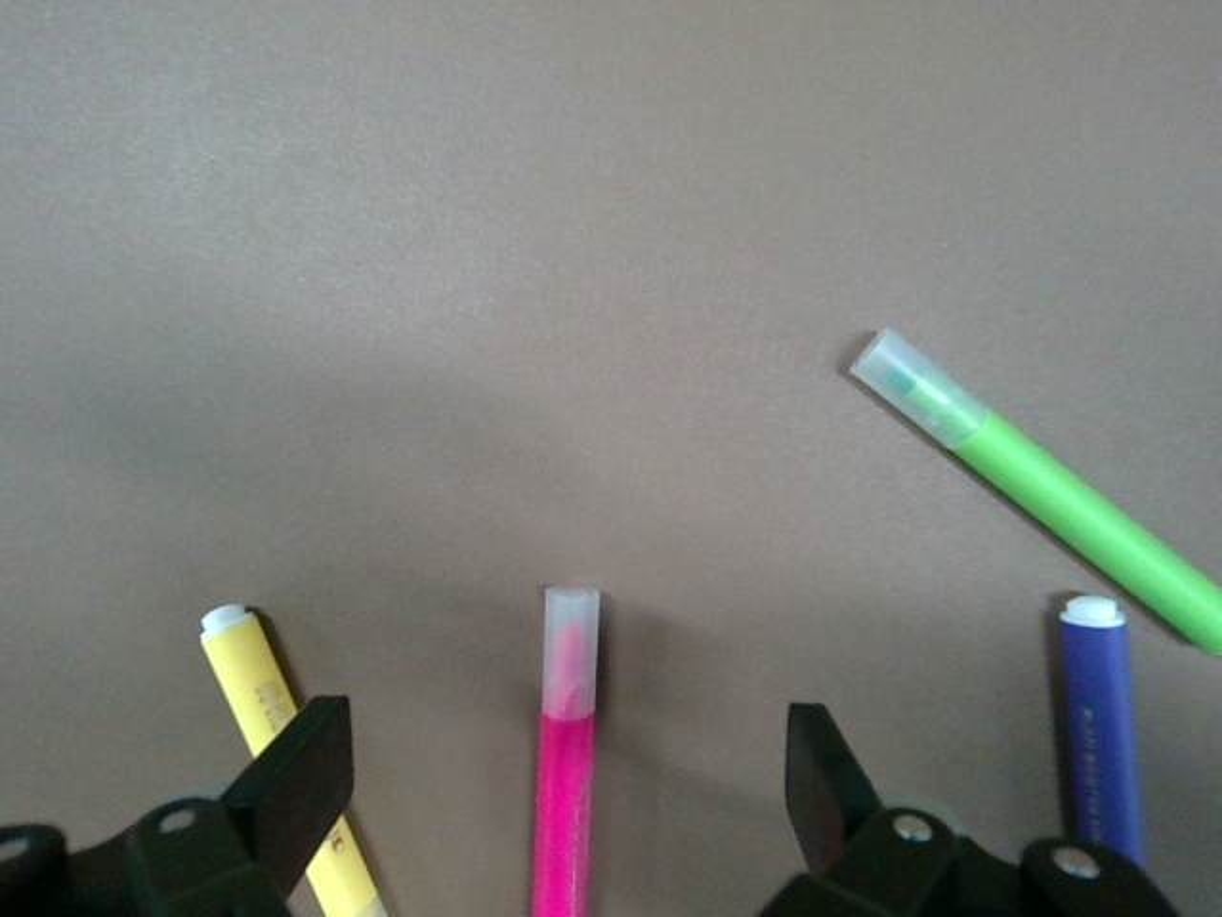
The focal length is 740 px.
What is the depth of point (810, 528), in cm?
21.3
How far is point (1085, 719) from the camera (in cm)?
20.2
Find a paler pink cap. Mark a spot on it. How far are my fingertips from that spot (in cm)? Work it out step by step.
Where the fingertips would meet: at (570, 746), depth ~ 16.4 cm
Paler pink cap: at (569, 660), depth ~ 20.7 cm
Ahead = object depth - fingertip depth = 20.7 - 16.4 = 4.3 cm
Right of the fingertips ~ -0.3 cm
Down from the fingertips ~ -0.8 cm
Distance = sqrt(ahead**2 + right**2 + down**2) = sqrt(4.3**2 + (-0.3)**2 + (-0.8)**2) = 4.4 cm
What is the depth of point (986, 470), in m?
0.202
